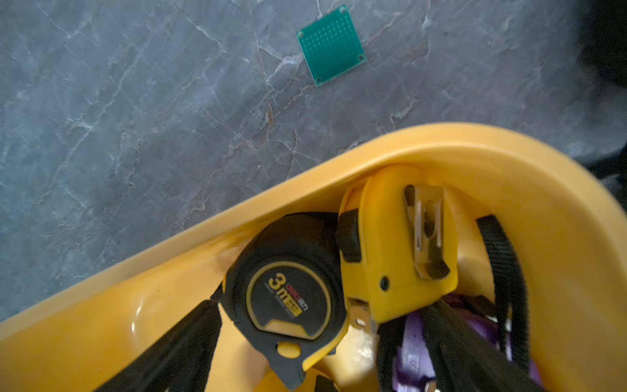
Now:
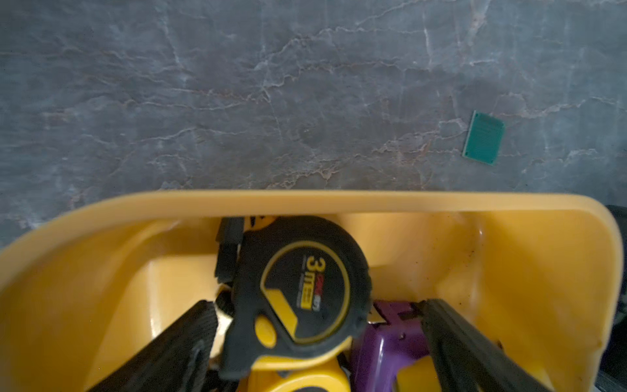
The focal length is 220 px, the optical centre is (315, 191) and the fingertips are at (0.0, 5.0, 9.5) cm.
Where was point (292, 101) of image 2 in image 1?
[146, 174]
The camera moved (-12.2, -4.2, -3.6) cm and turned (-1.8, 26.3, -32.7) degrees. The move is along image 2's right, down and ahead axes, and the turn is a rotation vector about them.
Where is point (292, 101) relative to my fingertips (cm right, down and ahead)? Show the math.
Same point in image 1: (146, 174)
Lens distortion: small
Without the rotation = (146, 174) rotated by (1.8, -26.3, 32.7) degrees = (-43, -43)
Disparity in x = -43 - 292 = -335 px
Pixels from centre = -43 - 315 = -358 px
Depth = (focal length * move right - pixels from centre * move ahead) / disparity = (220 * (-12.2) - (-358) * (-3.6)) / (-335) = (-2684 - 1288.8) / (-335) = -3972.8 / (-335) = 11.9 cm
Right of the camera ~ -1.2 cm
Down from the camera ~ -4.6 cm
Offset = (right, down, depth) - fingertips = (-1.2, -4.6, 11.9) - (0.0, 5.0, 9.5) = (-1.2, -9.6, 2.4) cm
Between the fingers? no
